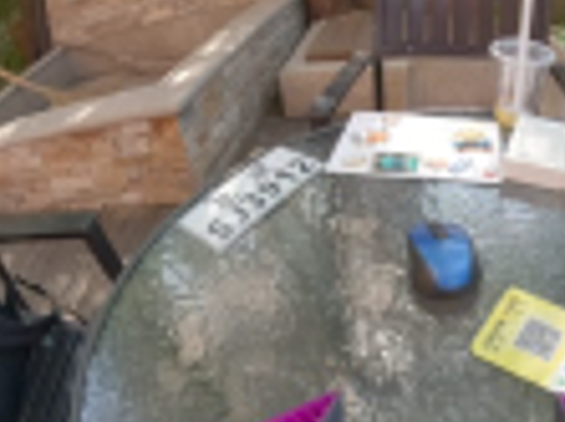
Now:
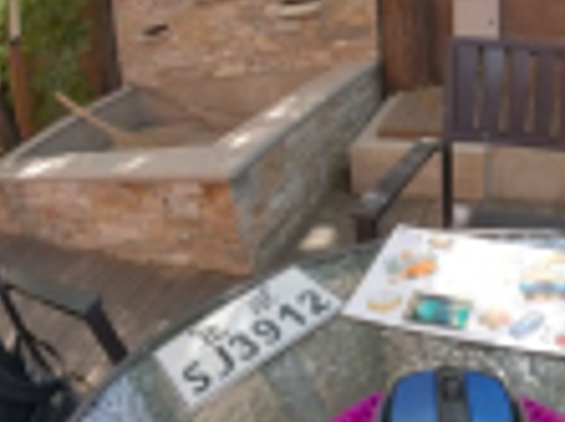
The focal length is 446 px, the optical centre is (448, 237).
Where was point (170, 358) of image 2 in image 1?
[193, 222]
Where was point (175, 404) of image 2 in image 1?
[206, 252]
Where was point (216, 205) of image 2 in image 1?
[164, 139]
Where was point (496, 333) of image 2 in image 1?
[438, 172]
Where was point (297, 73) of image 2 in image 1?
[222, 10]
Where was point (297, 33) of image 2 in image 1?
out of view
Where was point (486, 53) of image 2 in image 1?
out of view
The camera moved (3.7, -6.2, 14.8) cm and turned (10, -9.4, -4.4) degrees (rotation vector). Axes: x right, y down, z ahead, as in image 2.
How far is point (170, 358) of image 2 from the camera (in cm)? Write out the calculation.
In image 1: (193, 222)
Lens distortion: too large to triangulate
Depth by eye ≈ 32.8 cm
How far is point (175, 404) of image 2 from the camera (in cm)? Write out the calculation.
In image 1: (206, 252)
Lens distortion: too large to triangulate
Depth by eye ≈ 28.9 cm
